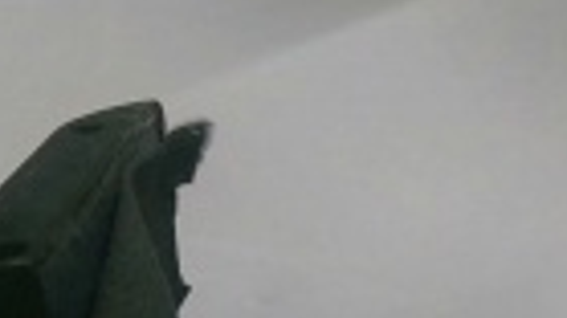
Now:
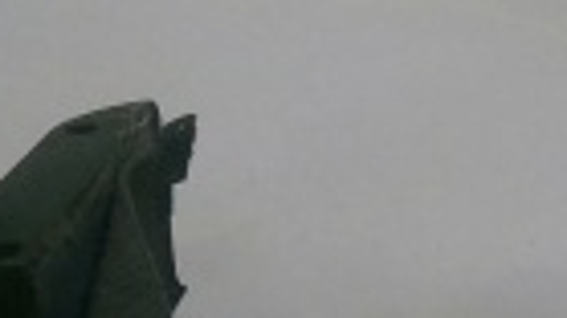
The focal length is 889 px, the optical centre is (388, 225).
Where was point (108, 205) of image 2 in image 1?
on the gripper
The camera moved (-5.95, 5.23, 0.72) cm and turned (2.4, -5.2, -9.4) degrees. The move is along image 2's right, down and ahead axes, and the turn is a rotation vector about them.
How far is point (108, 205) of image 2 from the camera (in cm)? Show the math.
In image 1: it moves with the camera, so can't triangulate
Estimated depth ≈ 8.6 cm
